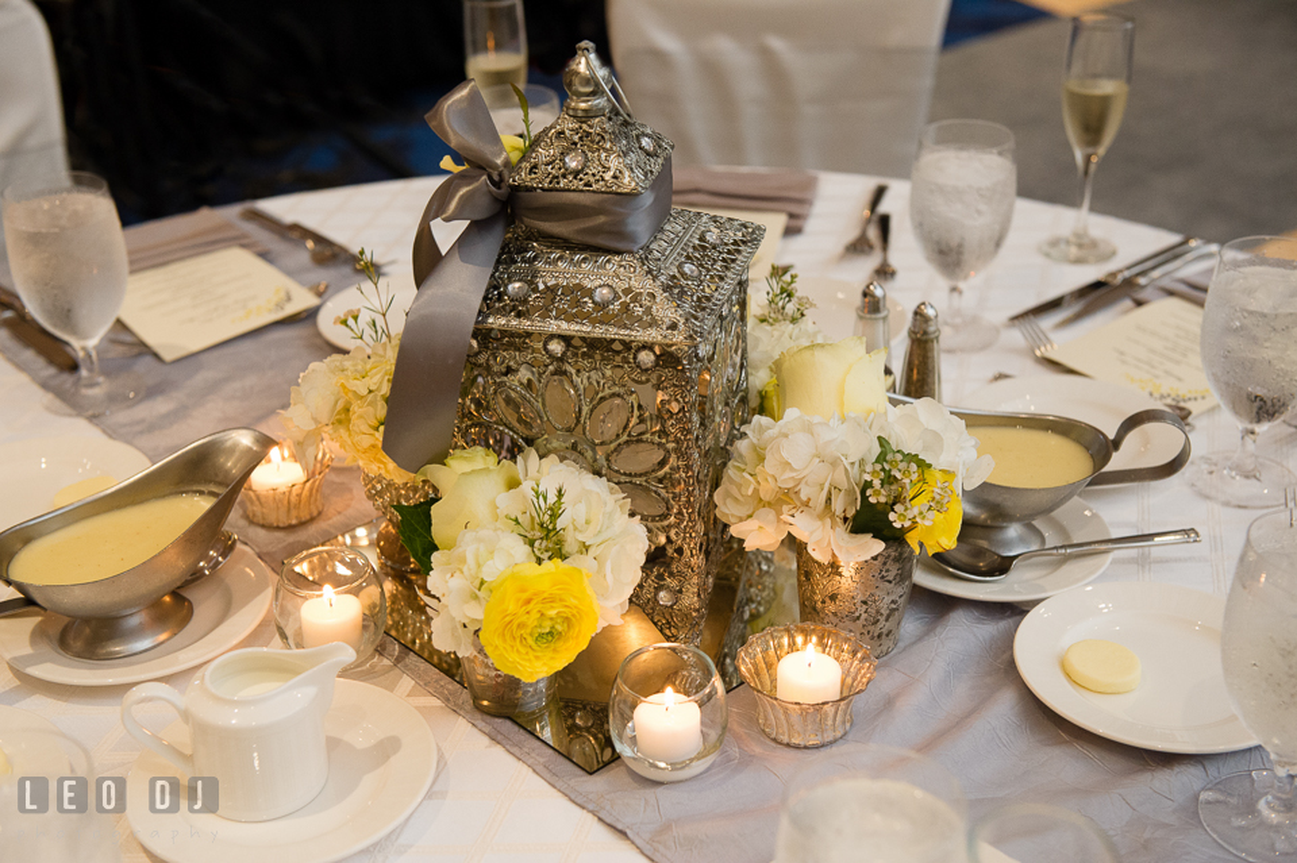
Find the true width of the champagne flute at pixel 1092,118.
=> 4.8 centimetres
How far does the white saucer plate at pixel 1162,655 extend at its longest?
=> 15.0 centimetres
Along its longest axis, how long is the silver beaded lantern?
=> 34.2 centimetres
